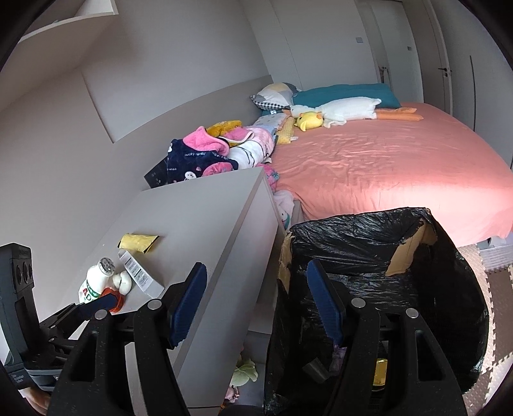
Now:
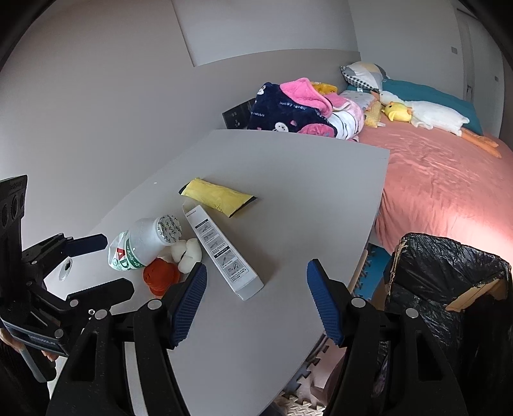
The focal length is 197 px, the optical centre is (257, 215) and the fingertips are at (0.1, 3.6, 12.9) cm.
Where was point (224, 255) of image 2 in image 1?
[138, 274]
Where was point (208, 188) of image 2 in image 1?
[132, 238]
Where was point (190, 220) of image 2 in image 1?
[122, 261]
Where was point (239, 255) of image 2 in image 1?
[146, 272]
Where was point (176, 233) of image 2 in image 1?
[111, 268]
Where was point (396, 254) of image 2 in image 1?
[282, 246]
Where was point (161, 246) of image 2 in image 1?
[106, 278]
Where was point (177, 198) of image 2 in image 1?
[115, 250]
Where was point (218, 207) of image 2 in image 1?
[138, 249]
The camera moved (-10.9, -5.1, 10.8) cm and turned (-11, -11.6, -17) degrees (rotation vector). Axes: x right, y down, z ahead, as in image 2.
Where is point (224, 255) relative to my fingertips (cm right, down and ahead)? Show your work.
Match in image 1: (138, 274)
Lens distortion: too large to triangulate
Estimated depth: about 19.3 cm
Right of the camera: about -3.4 cm
Down from the camera: about 4.1 cm
From the fingertips = (right, down, depth) - fingertips = (-3.4, 4.1, 19.3) - (0.1, 3.6, 12.9) = (-3.5, 0.5, 6.4) cm
Is that point where the fingertips would close? no
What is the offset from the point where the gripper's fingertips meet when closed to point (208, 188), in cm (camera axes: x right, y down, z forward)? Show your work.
Match in image 1: (132, 238)
Lens distortion: too large to triangulate
Estimated depth: about 28.7 cm
Right of the camera: about -7.3 cm
Down from the camera: about -4.0 cm
From the fingertips = (right, down, depth) - fingertips = (-7.3, -4.0, 28.7) - (0.1, 3.6, 12.9) = (-7.4, -7.6, 15.8) cm
Is that point where the fingertips would close? no
